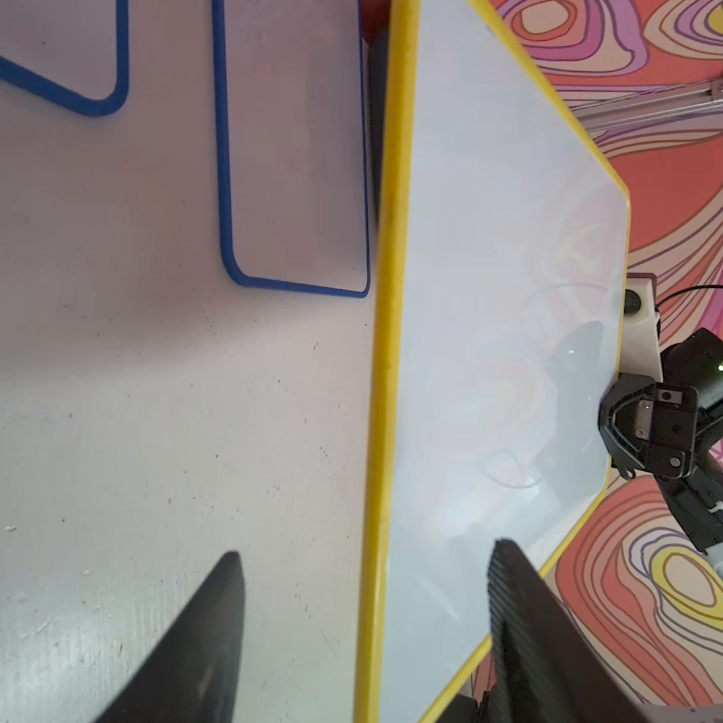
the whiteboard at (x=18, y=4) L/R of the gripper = left
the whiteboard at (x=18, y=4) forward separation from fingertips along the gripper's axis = 0.135 m
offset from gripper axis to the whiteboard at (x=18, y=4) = 0.124 m to the left; 0.114 m up
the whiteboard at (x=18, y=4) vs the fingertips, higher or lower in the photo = higher
